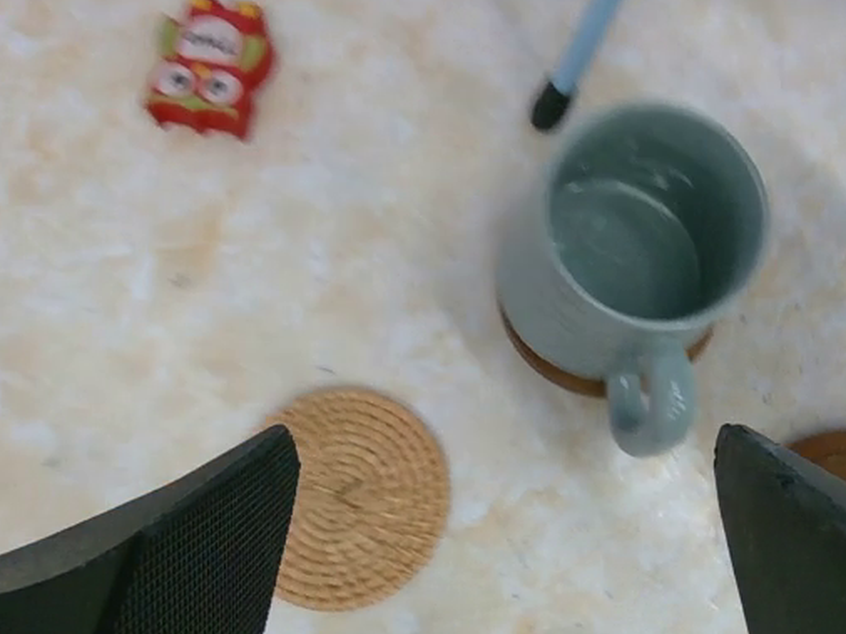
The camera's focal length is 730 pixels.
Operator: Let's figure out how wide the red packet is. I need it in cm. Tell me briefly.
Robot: The red packet: about 5.4 centimeters.
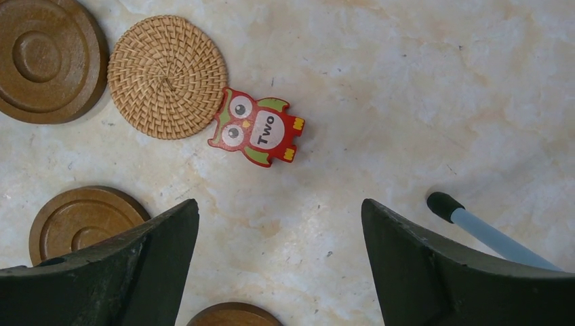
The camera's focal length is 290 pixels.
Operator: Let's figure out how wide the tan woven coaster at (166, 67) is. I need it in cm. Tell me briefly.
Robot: The tan woven coaster at (166, 67): about 10.0 centimeters.
